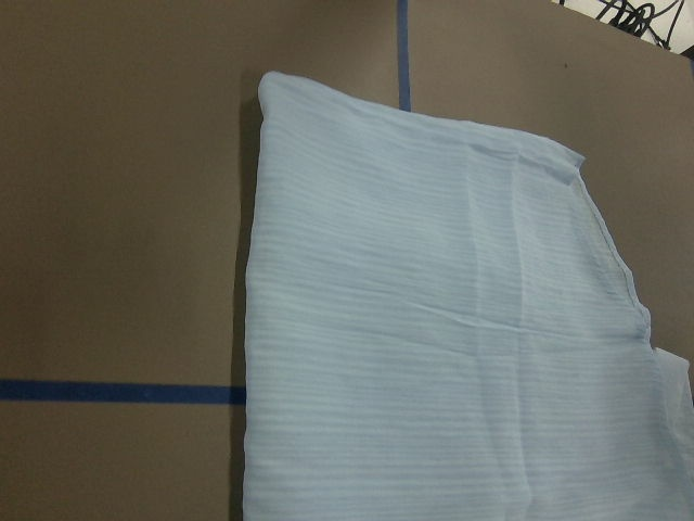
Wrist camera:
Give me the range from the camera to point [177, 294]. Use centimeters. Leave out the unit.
28.3
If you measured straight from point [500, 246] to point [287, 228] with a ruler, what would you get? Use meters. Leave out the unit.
0.170
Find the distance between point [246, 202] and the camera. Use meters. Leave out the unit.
0.315
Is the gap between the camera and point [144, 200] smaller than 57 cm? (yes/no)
Yes.
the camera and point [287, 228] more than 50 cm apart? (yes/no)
No.
